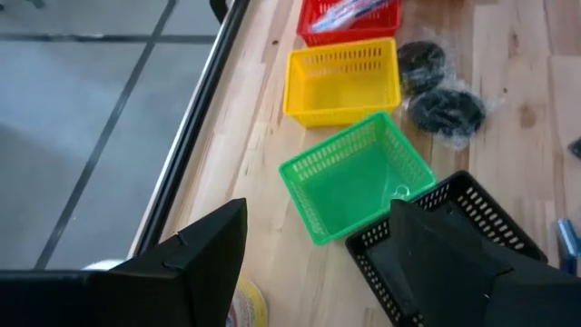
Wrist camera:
If I jog the gripper right, will it be heading toward the black basket near (458, 198)?
a. Yes
b. No
a.
in this photo, which way does the black basket near (458, 198) have to slide to end up at the green basket near (364, 168): right or left?
a. left
b. right
a.
